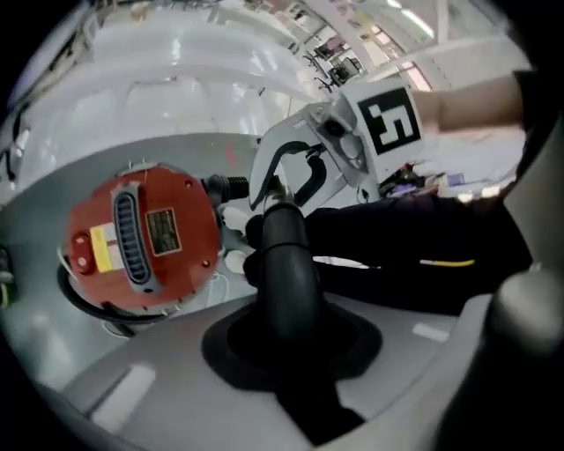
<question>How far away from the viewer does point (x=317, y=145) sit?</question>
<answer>12.6 cm</answer>
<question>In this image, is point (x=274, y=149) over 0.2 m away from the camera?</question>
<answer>nope</answer>
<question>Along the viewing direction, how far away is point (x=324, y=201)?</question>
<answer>15.1 cm</answer>
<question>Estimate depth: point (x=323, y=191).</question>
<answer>14.5 cm</answer>
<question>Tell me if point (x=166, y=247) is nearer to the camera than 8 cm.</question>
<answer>nope</answer>
